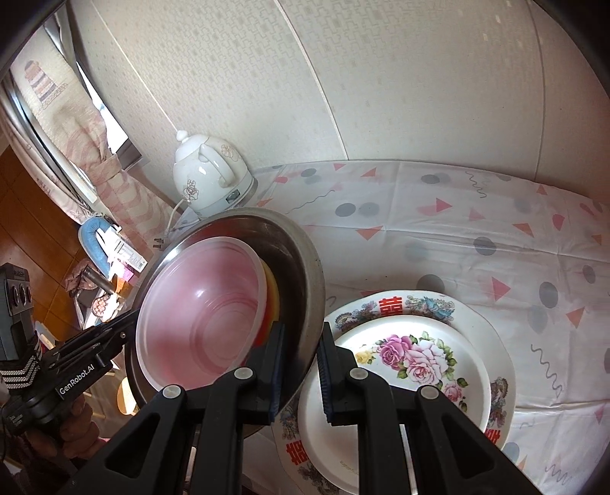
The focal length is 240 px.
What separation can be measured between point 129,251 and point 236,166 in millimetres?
787

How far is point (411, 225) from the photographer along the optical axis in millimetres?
273

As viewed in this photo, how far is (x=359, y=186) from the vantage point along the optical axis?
35.4 cm

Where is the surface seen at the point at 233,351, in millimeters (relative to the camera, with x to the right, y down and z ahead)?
(-50, 63, 162)

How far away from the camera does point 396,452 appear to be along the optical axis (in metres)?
0.041

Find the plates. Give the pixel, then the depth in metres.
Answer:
(419, 354), 0.173 metres

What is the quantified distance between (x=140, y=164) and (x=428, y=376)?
0.953 metres

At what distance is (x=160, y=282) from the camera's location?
16.9 cm

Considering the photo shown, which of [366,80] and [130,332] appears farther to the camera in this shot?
[366,80]

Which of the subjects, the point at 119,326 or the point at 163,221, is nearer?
the point at 119,326

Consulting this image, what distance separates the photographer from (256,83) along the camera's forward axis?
0.331 meters

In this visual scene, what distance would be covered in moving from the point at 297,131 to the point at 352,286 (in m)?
0.330

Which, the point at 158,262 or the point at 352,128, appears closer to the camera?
the point at 158,262

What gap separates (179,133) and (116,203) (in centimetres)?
32.1

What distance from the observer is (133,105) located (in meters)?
0.416

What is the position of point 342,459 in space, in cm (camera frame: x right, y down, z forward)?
(3.4, 15.5, 13.8)

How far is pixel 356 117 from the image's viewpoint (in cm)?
33.9

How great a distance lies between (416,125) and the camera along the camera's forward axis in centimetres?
30.5
